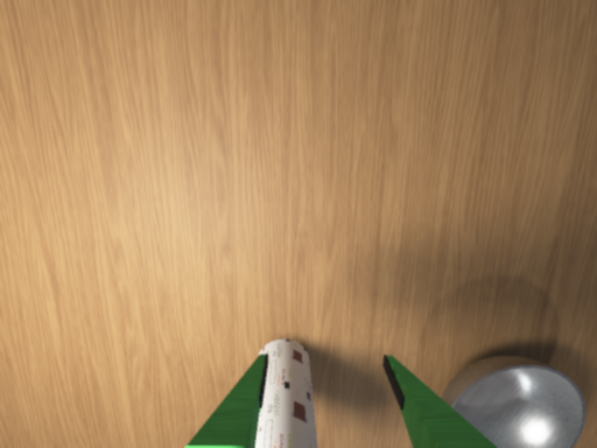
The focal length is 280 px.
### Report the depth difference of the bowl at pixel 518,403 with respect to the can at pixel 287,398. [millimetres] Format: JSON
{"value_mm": 94}

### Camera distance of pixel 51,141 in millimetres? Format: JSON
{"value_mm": 238}

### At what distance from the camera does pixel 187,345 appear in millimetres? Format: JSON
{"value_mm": 285}

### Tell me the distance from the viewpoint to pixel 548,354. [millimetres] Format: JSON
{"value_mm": 301}

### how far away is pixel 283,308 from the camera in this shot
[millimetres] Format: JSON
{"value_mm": 279}

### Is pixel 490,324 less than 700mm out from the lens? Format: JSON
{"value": true}

